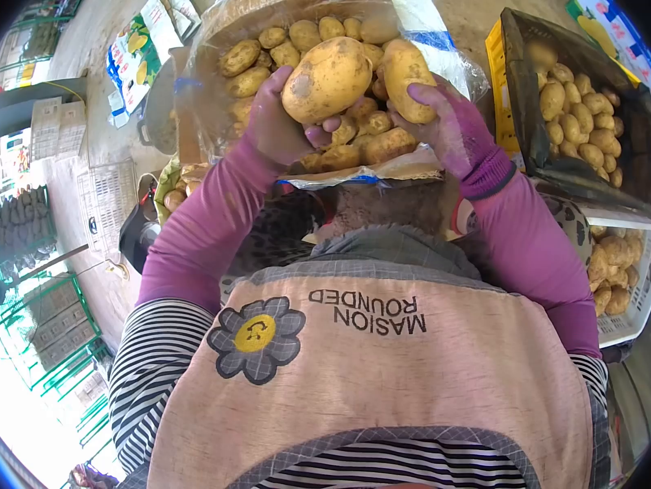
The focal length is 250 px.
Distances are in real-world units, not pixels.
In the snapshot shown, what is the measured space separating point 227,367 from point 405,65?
0.302 m

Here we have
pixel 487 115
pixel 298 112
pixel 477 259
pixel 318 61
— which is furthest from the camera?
pixel 487 115

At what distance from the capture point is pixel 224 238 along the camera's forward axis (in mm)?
287

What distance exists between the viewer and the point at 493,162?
0.639 ft

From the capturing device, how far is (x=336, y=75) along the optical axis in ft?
0.613

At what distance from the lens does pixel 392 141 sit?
1.279ft

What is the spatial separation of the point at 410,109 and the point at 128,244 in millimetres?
1079

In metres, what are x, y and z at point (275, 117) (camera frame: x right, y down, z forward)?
(-0.056, -0.142, 0.251)

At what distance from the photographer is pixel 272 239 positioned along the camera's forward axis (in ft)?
1.501

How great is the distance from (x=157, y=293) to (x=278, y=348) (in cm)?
18.4

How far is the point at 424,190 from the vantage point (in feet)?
2.139

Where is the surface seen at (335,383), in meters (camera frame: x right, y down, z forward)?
(0.006, 0.079, 0.127)

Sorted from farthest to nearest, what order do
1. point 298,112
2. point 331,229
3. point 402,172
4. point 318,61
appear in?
point 331,229
point 402,172
point 298,112
point 318,61

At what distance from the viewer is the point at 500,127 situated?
0.485m

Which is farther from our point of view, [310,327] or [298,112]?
[298,112]

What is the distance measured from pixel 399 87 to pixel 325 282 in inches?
8.45

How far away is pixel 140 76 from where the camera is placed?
0.691 metres

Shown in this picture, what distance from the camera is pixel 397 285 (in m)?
0.189

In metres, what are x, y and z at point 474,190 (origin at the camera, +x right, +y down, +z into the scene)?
(0.154, -0.056, 0.223)

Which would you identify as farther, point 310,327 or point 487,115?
point 487,115

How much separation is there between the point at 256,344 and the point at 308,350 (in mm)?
34

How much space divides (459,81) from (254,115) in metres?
0.278

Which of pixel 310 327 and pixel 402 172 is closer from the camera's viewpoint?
pixel 310 327
